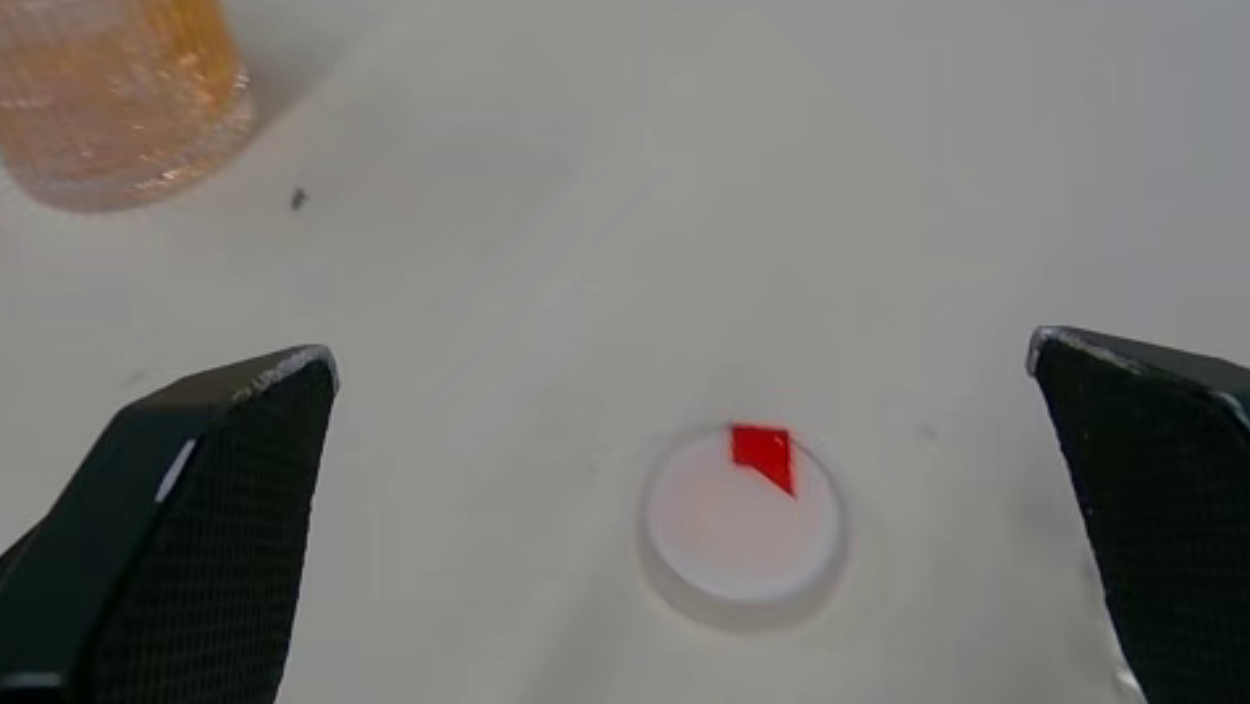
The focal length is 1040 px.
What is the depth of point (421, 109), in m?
0.282
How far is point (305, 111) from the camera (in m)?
0.284
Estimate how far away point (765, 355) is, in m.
0.221
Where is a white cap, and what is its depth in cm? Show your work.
Pixel: (741, 521)
Endpoints: (639, 526), (846, 526)
Size in pixels = 846 − 639 = 207 px
Actual size ≈ 3.7 cm
Distance = focal length × actual size ÷ size in pixels = 1040 × 3.7 ÷ 207 = 18.6 cm
